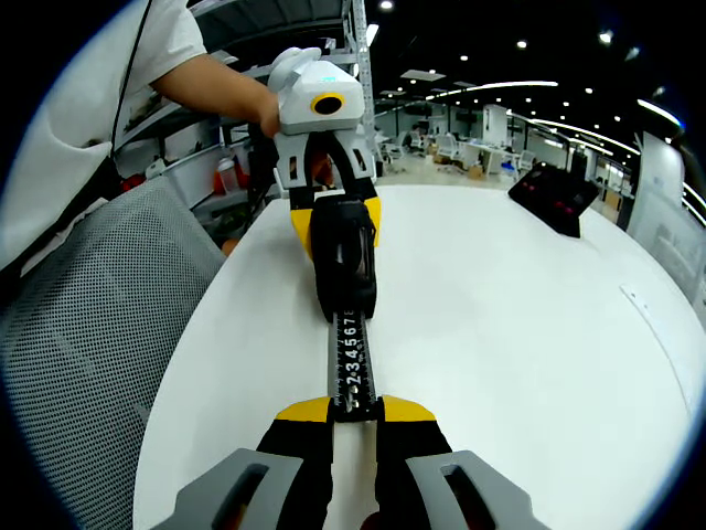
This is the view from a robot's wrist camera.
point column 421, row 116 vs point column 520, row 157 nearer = point column 520, row 157
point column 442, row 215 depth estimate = 36.8cm
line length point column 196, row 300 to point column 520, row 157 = 574.2cm
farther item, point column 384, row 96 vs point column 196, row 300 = point column 384, row 96
